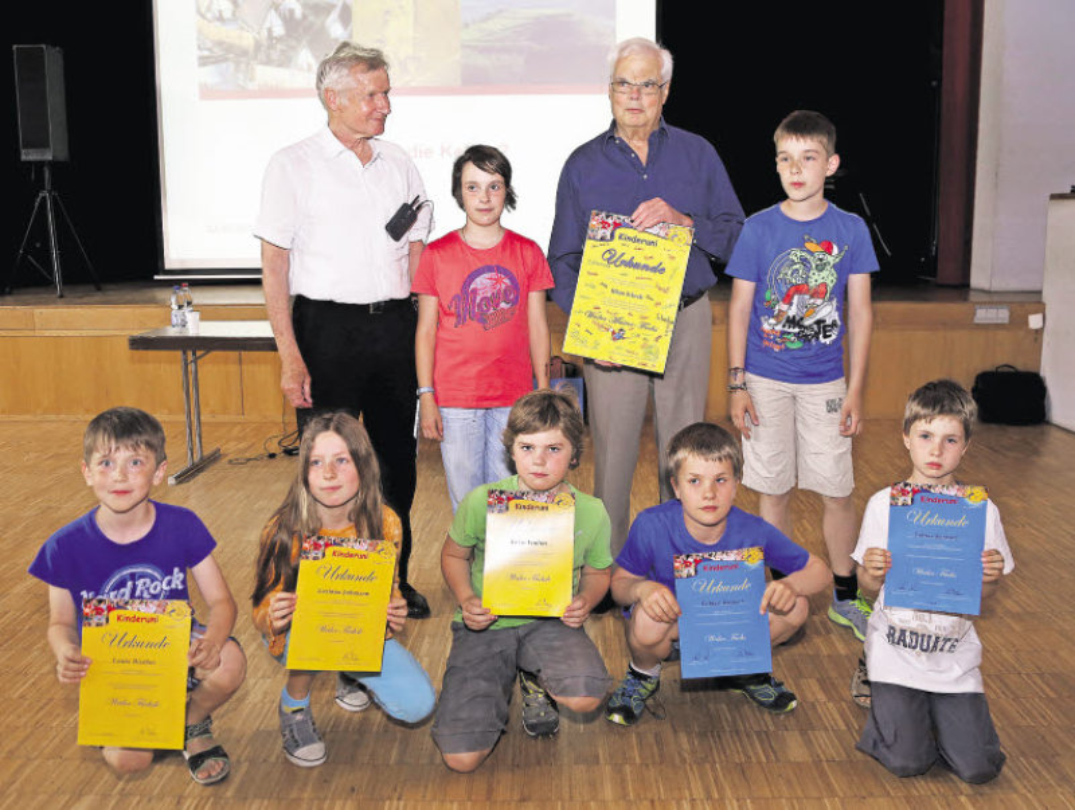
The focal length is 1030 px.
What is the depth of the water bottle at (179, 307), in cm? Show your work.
Opposite edges: (180, 284), (180, 329)
Physical size ~ 20.2 cm
Size in the image = 329 - 284 = 45 px
Distance = focal length * physical size / size in the image = 1030 * 20.2 / 45 = 462.4 cm
